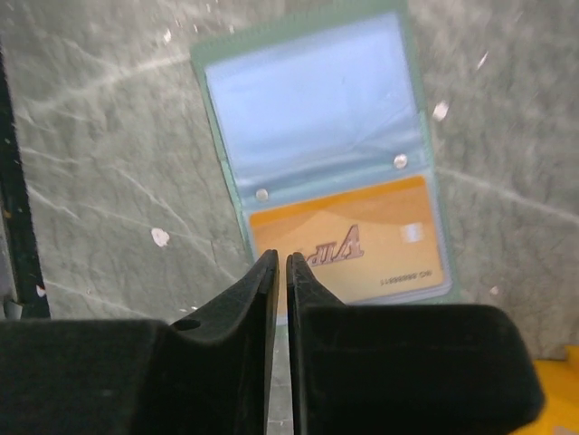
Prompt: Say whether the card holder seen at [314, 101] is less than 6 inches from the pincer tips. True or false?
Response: True

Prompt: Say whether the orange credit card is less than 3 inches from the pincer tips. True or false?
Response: True

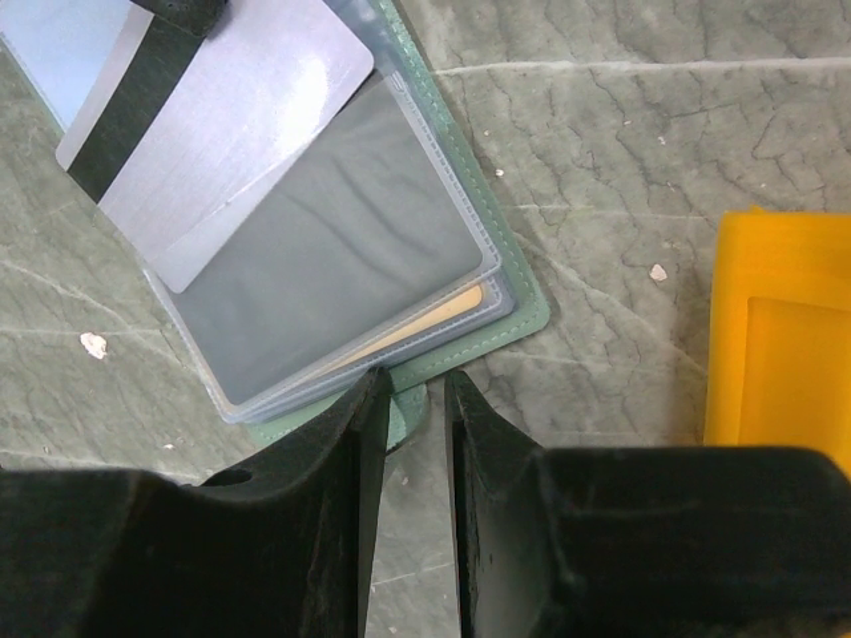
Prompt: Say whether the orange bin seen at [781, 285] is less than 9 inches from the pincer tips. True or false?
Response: True

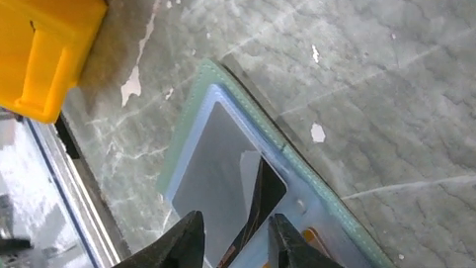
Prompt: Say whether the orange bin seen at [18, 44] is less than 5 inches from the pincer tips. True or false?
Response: False

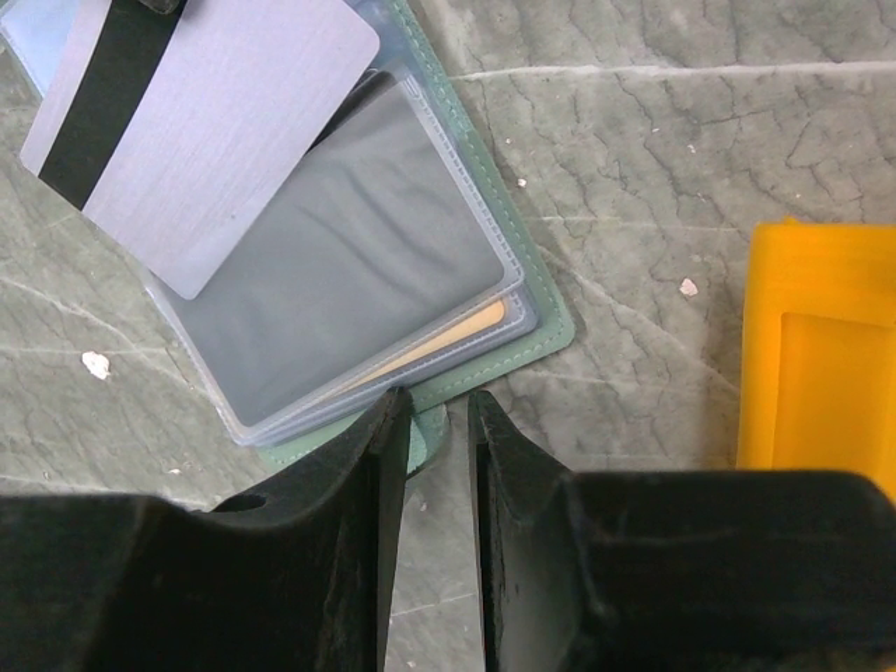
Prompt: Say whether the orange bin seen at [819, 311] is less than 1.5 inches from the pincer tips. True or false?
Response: False

